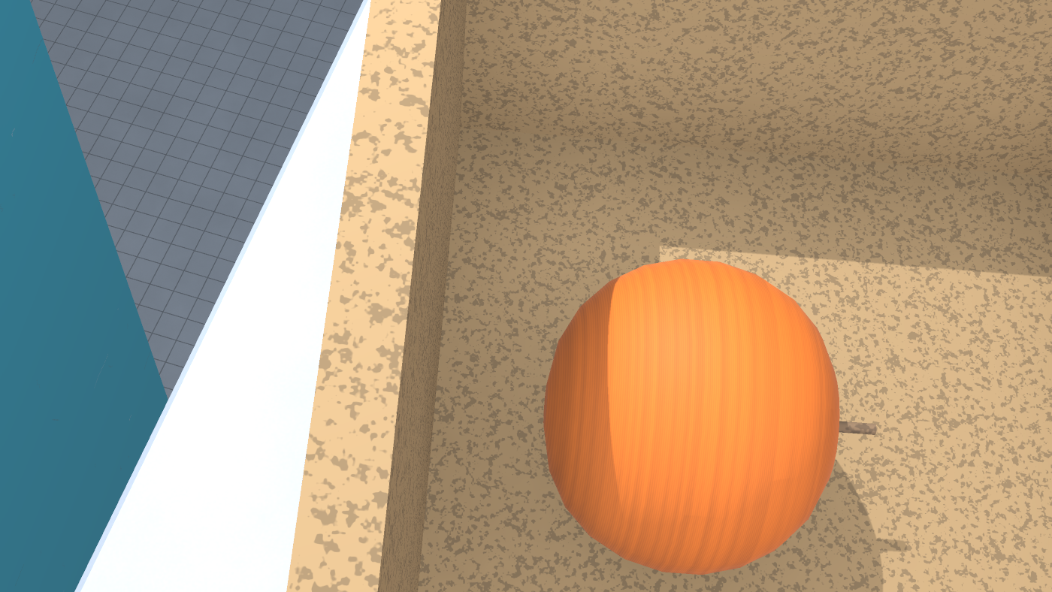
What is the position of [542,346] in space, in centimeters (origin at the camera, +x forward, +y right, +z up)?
(34.6, 0.4, -1.3)

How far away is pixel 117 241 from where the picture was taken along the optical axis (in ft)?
4.231

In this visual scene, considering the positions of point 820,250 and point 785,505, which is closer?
point 785,505

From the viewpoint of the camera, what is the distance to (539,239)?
36.3cm

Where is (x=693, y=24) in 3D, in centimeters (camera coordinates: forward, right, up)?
(34.0, 4.2, 6.8)

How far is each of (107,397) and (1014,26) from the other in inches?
27.31

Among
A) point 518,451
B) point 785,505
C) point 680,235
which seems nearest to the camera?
point 785,505

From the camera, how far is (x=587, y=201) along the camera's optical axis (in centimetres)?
37.1

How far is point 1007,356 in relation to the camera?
35.5 centimetres

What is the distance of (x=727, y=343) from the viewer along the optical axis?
271 millimetres

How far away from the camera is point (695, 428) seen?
0.266 meters

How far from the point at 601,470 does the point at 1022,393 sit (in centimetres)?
13.6

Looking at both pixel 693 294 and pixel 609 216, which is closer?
pixel 693 294

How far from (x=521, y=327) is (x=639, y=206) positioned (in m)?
0.051

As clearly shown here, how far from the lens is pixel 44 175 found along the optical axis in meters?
0.711

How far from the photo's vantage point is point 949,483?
1.099 ft

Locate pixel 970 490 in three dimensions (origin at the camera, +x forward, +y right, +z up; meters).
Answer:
(0.334, 0.110, -0.048)

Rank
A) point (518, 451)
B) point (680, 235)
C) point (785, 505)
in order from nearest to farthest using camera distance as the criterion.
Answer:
1. point (785, 505)
2. point (518, 451)
3. point (680, 235)

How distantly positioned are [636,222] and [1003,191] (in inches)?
4.21

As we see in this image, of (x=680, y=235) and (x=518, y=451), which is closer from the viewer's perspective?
(x=518, y=451)

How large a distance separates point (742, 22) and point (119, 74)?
1.166 m

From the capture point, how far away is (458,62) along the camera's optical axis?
0.305 m

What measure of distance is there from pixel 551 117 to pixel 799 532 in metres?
0.131
